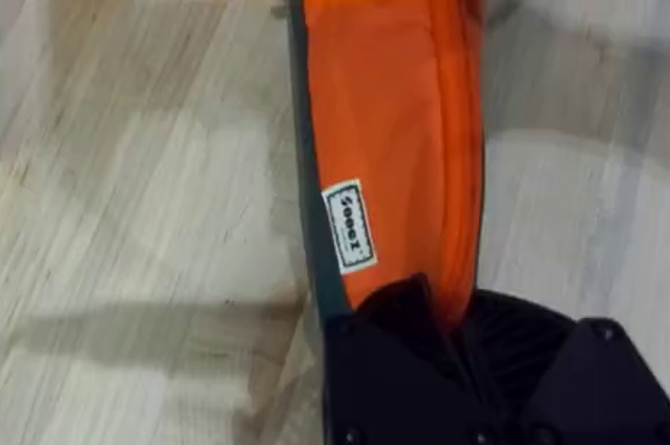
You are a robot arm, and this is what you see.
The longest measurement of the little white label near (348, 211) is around 36 millimeters.
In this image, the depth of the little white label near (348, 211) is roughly 216 millimeters.
